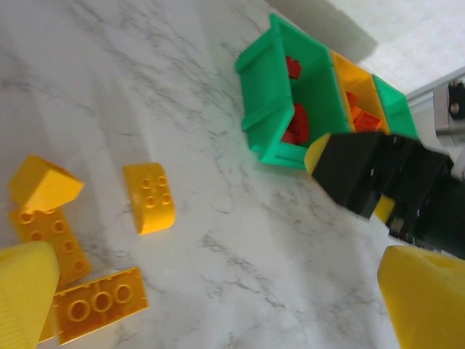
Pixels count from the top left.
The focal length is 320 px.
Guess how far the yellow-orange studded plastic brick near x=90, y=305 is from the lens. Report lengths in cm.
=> 22.0 cm
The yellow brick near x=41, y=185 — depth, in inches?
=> 8.3 in
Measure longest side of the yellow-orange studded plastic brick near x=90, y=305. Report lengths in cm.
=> 6.1 cm
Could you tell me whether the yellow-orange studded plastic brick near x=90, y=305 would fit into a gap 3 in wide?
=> yes
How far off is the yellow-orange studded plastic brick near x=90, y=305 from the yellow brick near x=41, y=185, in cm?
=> 8.9 cm
